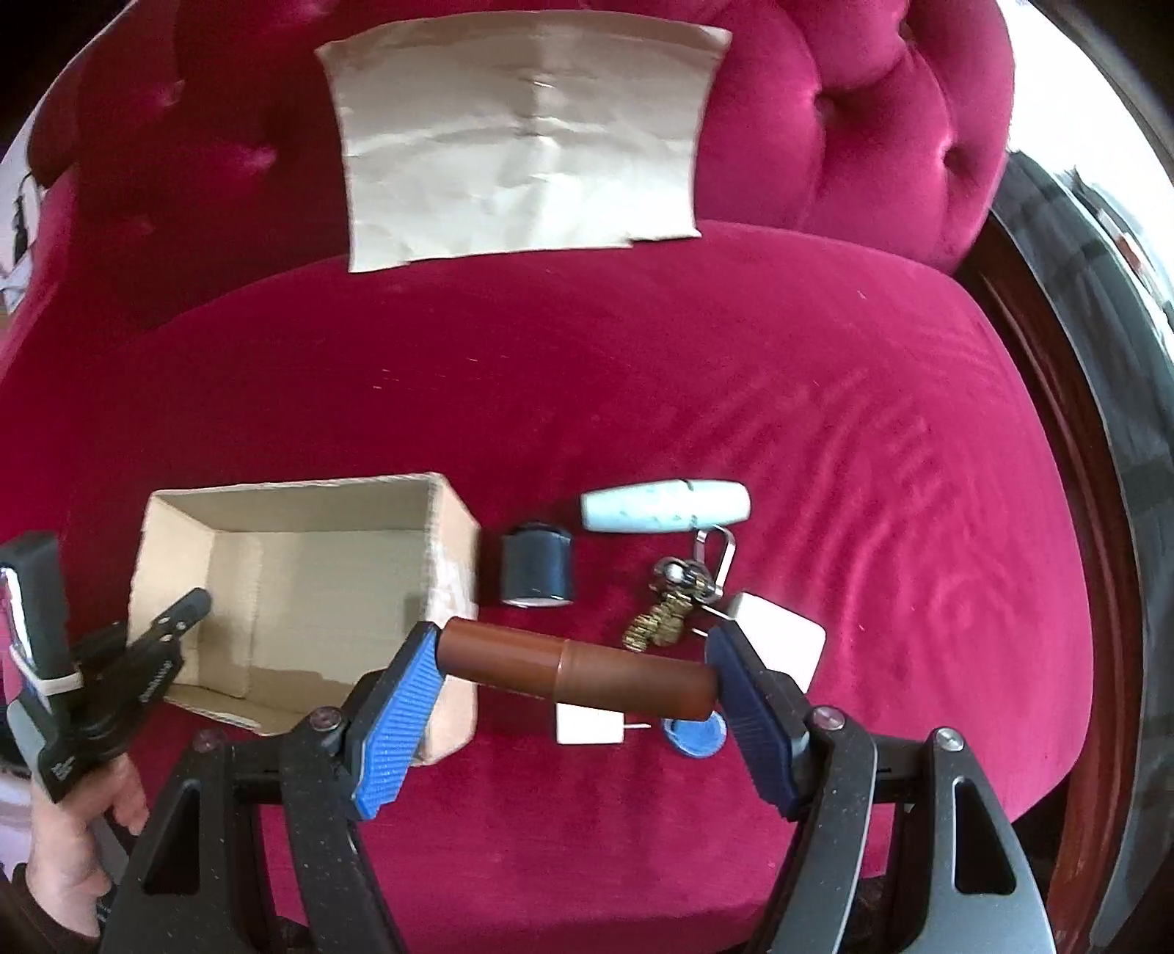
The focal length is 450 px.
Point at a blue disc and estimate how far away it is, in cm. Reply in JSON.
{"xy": [694, 734], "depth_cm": 20.0}
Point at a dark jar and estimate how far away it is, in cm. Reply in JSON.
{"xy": [536, 566], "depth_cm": 20.6}
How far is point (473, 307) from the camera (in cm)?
29.6
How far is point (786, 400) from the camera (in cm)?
26.7
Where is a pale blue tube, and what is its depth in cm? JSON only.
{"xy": [665, 508], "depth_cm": 22.1}
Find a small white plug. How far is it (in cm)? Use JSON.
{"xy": [588, 723], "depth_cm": 18.7}
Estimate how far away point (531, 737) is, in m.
0.204
